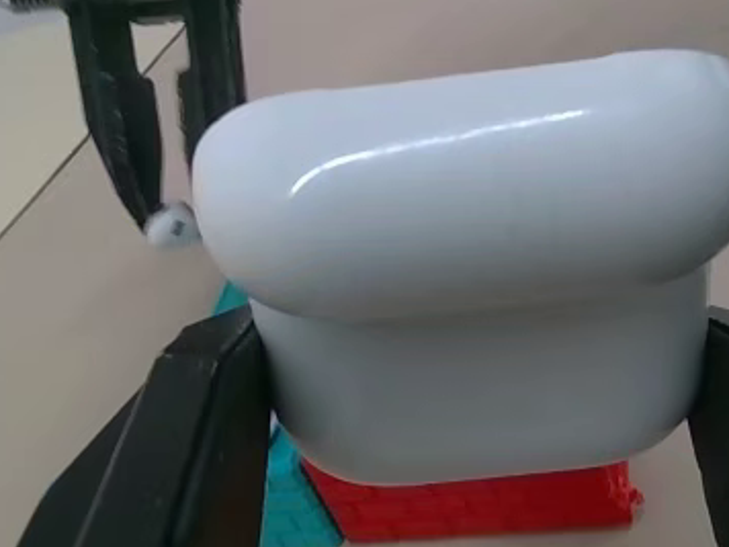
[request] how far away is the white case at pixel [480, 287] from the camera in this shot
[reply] 7.2 centimeters.
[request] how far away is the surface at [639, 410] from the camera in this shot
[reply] 8.6 centimeters.
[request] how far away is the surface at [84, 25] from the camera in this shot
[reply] 22.3 centimeters.
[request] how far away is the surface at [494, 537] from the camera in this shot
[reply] 18.6 centimeters.
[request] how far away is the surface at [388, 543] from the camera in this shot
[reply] 19.5 centimeters.
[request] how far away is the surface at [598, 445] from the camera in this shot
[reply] 8.9 centimeters.
